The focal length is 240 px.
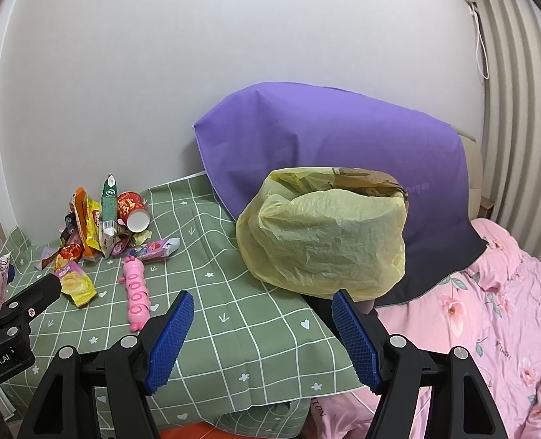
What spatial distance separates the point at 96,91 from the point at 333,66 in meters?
0.588

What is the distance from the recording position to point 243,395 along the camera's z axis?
0.226m

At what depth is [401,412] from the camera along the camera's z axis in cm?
4.0

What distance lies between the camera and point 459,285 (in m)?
0.488

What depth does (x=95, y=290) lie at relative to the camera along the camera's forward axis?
291mm

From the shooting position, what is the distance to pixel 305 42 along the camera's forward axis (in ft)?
1.586

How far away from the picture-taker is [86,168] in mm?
407

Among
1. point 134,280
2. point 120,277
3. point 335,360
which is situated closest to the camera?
point 335,360

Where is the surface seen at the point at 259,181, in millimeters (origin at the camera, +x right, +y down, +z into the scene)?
(-22, -78, 481)

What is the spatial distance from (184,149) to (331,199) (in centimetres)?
36.9

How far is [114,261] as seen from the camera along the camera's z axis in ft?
1.246

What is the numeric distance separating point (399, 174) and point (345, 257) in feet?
1.483

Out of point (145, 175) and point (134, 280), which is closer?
point (134, 280)

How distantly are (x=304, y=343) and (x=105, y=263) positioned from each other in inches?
15.13

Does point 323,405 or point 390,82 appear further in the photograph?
point 390,82

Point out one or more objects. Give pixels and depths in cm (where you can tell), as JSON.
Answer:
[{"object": "pink floral quilt", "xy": [493, 321]}, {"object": "green checked tablecloth", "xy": [247, 321], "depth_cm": 27.3}, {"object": "purple cushion", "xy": [339, 141], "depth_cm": 48.3}, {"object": "yellow trash bag", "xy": [324, 237], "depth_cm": 25.5}, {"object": "pink caterpillar toy", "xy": [136, 289], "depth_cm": 28.5}]

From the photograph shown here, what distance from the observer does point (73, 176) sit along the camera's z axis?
0.398 m

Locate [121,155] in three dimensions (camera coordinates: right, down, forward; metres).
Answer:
(-0.324, -0.146, 0.435)
